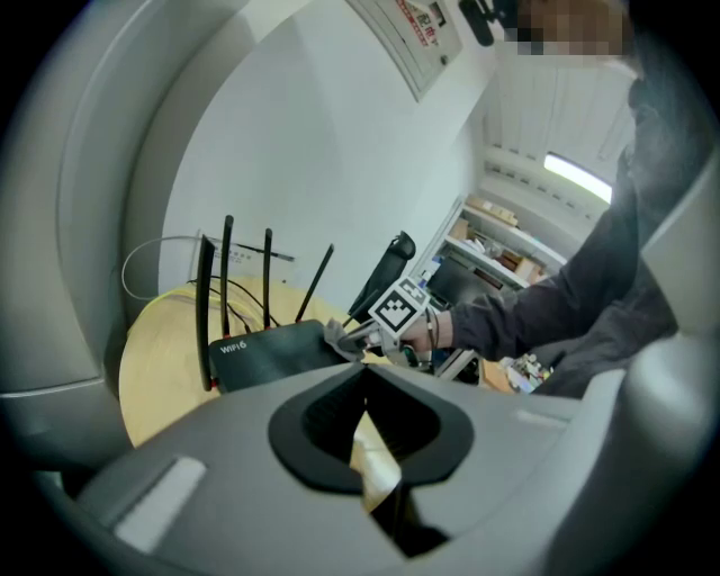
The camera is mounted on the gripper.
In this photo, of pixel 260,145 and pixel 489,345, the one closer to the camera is pixel 489,345.
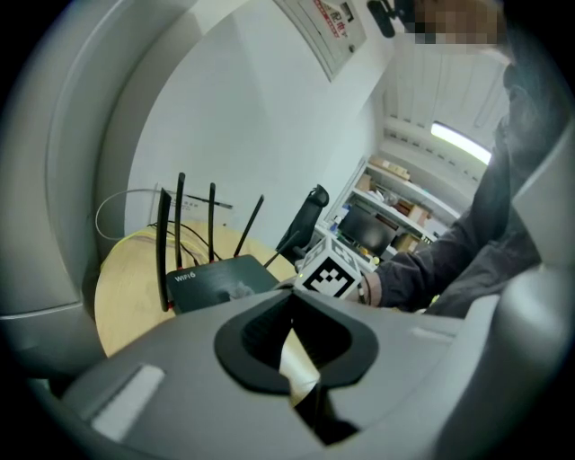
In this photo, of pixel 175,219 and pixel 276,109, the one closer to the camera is pixel 175,219.
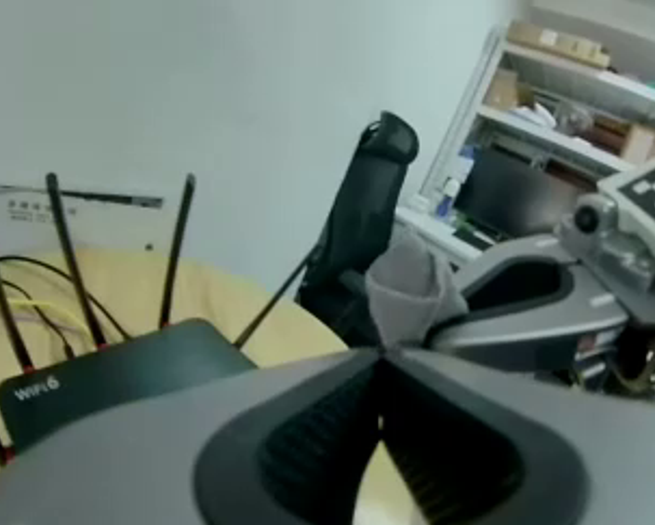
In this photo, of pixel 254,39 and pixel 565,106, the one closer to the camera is pixel 254,39.
